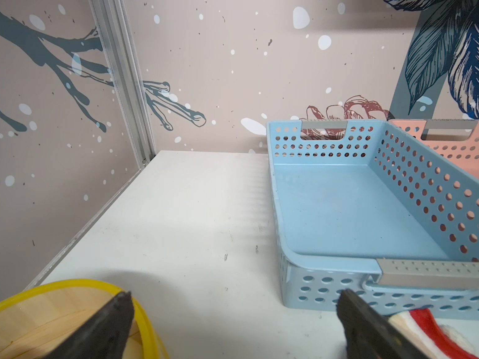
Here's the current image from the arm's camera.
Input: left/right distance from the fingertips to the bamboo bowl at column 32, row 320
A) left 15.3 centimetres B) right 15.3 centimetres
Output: A)
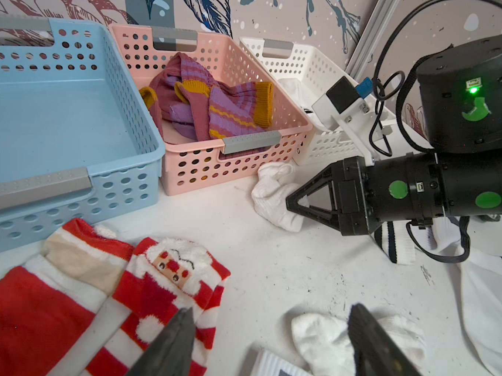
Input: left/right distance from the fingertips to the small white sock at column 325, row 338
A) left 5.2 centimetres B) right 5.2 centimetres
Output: B)
